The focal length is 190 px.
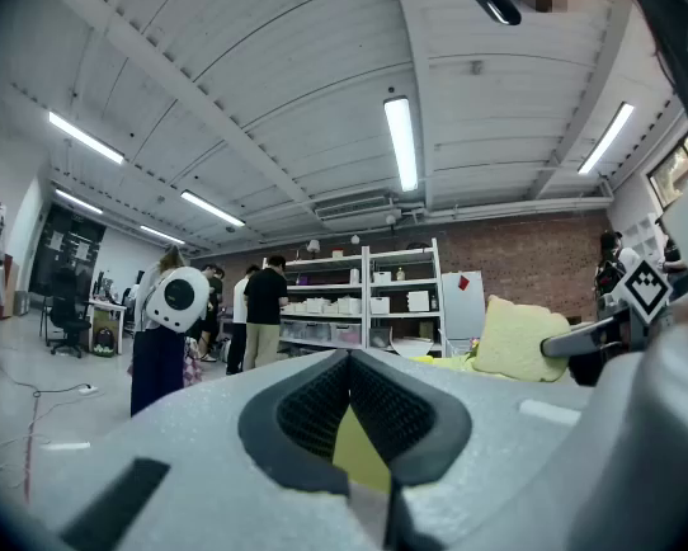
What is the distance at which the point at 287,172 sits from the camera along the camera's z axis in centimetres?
249.0

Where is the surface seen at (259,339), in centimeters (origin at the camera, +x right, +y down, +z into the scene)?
(-101.7, 79.0, 219.0)

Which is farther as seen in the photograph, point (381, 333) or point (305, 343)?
point (305, 343)

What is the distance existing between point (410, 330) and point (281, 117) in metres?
3.378

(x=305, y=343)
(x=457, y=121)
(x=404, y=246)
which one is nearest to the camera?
(x=457, y=121)

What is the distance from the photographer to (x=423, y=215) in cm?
303.1

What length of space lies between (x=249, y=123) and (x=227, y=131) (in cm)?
25.9

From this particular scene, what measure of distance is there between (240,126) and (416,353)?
134.01 inches

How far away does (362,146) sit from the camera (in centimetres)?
202.0

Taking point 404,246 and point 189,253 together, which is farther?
point 189,253

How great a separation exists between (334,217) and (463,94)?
8.307 ft

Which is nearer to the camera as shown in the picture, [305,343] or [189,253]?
[305,343]

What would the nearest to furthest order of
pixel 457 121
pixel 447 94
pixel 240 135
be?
pixel 447 94 → pixel 457 121 → pixel 240 135

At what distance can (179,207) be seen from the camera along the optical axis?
320.7 cm

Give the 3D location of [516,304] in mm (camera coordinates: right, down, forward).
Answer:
(2704, 517, 2423)

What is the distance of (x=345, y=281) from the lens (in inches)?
140.86

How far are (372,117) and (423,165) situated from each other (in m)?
0.960

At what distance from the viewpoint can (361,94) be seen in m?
1.355

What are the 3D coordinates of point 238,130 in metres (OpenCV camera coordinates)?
(-1.229, -1.629, 1.659)

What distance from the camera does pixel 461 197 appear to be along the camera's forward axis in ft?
9.412

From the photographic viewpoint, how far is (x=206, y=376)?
7.693 feet

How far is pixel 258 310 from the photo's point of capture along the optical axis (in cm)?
214.9

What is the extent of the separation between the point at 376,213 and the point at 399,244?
2.534 ft
